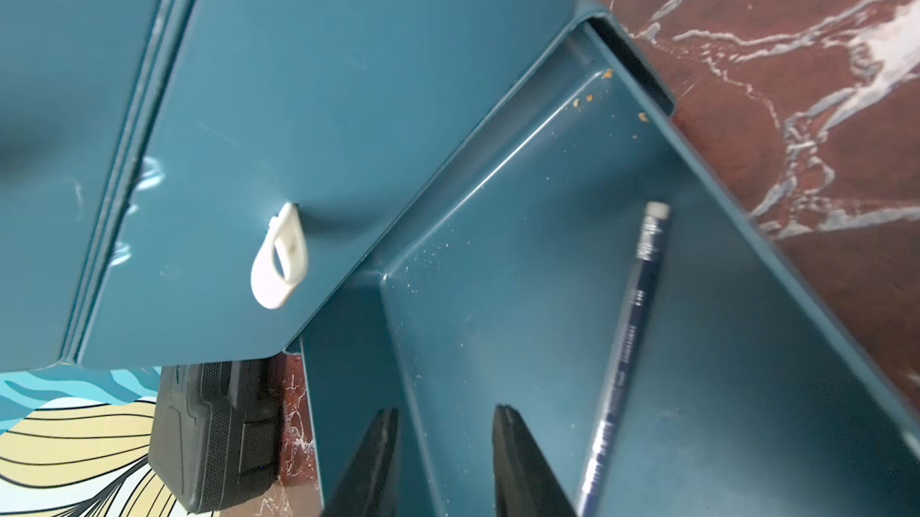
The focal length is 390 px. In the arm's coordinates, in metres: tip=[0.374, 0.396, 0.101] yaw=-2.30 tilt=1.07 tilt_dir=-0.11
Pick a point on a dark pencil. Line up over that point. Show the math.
Dark pencil: at (625, 338)
Spot straight below the gripper: (598, 402)
Offset right in the image ≈ 0.014 m
Offset up in the image ≈ 0.022 m
Image right, in the arm's axes = (cos(yaw), sin(yaw)) = (cos(-2.30), sin(-2.30)) = (-0.666, -0.746)
Image up, in the arm's axes = (-sin(yaw), cos(yaw)) = (0.746, -0.666)
Move = offset right × image right + offset up × image up = 0.014 × (-0.666, -0.746) + 0.022 × (0.746, -0.666) = (0.007, -0.025) m
New position = tip + move = (0.374, 0.396) + (0.007, -0.025) = (0.381, 0.371) m
Length of the move = √(0.007² + (-0.025)²) = 0.026 m
Lined up before the move (within 0.02 m)? 0.026 ≥ 0.02, so no
